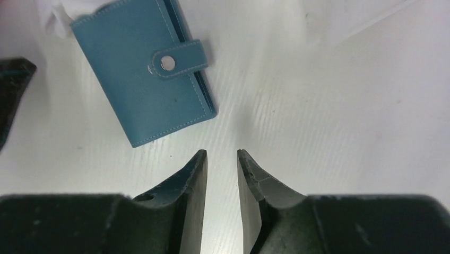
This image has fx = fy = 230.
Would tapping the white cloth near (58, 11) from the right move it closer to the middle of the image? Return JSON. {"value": "no"}
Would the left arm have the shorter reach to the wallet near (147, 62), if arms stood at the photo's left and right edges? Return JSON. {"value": "yes"}
